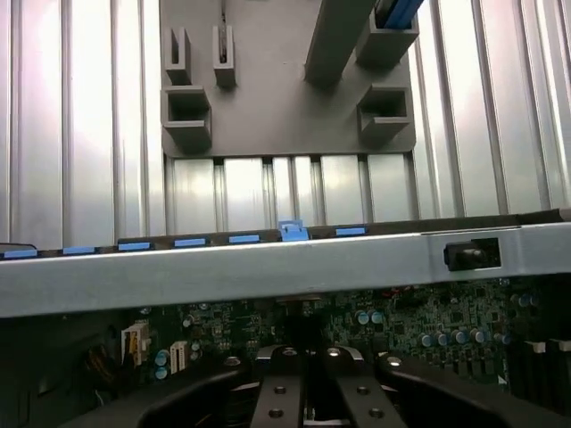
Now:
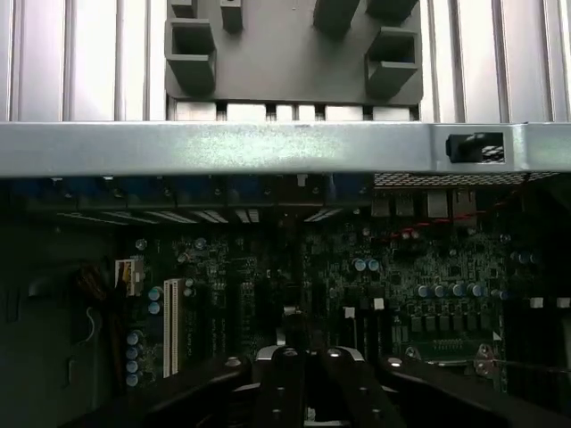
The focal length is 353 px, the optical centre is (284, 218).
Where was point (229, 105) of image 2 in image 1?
[226, 161]
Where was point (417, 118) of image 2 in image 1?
[411, 162]
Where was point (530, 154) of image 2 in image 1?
[527, 259]
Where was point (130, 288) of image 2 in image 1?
[137, 357]
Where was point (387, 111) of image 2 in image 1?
[382, 158]
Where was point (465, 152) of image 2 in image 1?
[463, 262]
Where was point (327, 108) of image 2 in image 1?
[323, 158]
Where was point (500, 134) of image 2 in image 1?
[496, 239]
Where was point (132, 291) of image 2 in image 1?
[139, 360]
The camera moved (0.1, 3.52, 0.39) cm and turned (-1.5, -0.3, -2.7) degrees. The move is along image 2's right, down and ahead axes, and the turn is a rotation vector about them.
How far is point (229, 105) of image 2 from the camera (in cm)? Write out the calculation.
In image 1: (226, 161)
Lens distortion: small
Corrected for the turn = (226, 161) rotated by (1.5, 0.3, 2.7) degrees = (231, 149)
Disparity in y = 149 - 105 = 44 px
Pixels from centre = 149 - 218 = -69 px
Depth = (focal length * move down - pixels from centre * move ahead) / disparity = (353 * 3.52 - (-69) * 0.39) / 44 = (1242.56 - (-26.91)) / 44 = 1269.47 / 44 = 28.9 cm
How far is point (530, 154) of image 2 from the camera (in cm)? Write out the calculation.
In image 1: (527, 259)
Lens distortion: small
Corrected for the turn = (527, 259) rotated by (1.5, 0.3, 2.7) degrees = (527, 261)
Disparity in y = 261 - 154 = 107 px
Pixels from centre = 261 - 218 = 43 px
Depth = (focal length * move down - pixels from centre * move ahead) / disparity = (353 * 3.52 - 43 * 0.39) / 107 = (1242.56 - 16.77) / 107 = 1225.79 / 107 = 11.5 cm
